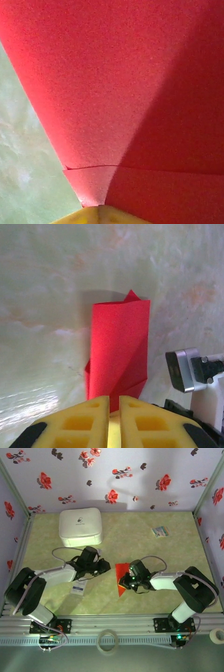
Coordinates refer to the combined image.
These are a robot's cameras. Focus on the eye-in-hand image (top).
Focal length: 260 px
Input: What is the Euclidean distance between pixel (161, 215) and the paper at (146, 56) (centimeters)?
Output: 4.4 cm
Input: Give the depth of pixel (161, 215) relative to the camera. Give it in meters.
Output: 0.073 m
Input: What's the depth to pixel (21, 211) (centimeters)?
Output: 14.8 cm
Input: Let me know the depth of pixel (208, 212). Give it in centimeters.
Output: 6.4 cm
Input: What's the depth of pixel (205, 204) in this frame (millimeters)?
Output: 63 mm
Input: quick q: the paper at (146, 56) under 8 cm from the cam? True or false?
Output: true
